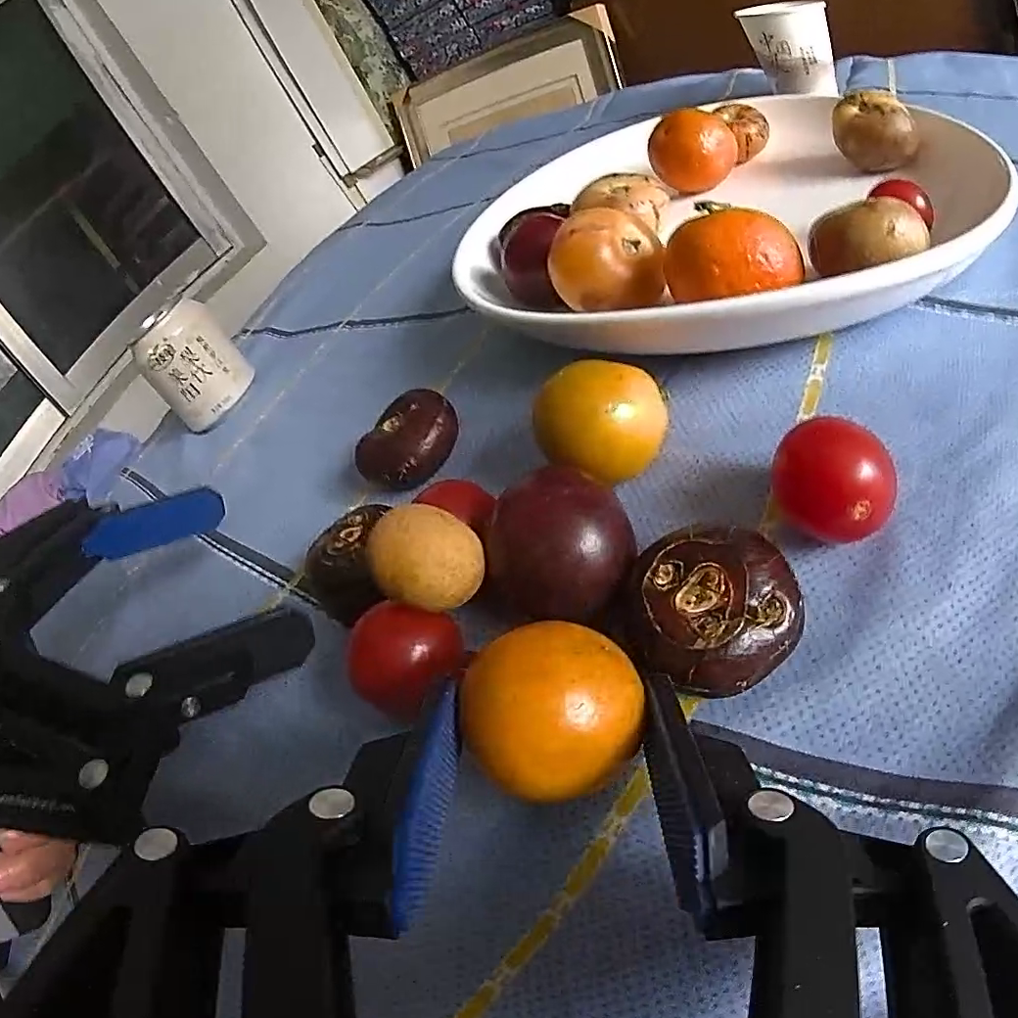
Q1. For a robot that picked up the orange fruit at x=552, y=695, which way would it carry it to reach the white oval plate at x=797, y=178, left or right in the frame?
A1. Right

Q2. In the picture, would the brown fruit at x=873, y=125 be moved right or left to get to the orange fruit at x=552, y=695?
A2. Left

Q3. Is the orange fruit at x=552, y=695 narrow enough to be grasped by fingers that can open only to 5 cm? Yes or no?
A3. Yes

Q4. Across the image, toward the orange fruit at x=552, y=695, which way does the red tomato at x=835, y=479 need to go? Left or right?
A4. Left

Q5. To put the brown fruit at x=873, y=125 at the orange fruit at x=552, y=695, which way in the frame must it move? Answer with up or down.
A5. Down

Q6. If the robot picked up the brown fruit at x=873, y=125 and set it down at the red tomato at x=835, y=479, would the object move farther from the camera or closer to the camera?
A6. Closer

Q7. From the camera's point of view, does the white oval plate at x=797, y=178 need to move closer or farther to get to the orange fruit at x=552, y=695?
A7. Closer

Q8. With respect to the picture, does the red tomato at x=835, y=479 head down or up to reach the orange fruit at x=552, y=695?
A8. Down

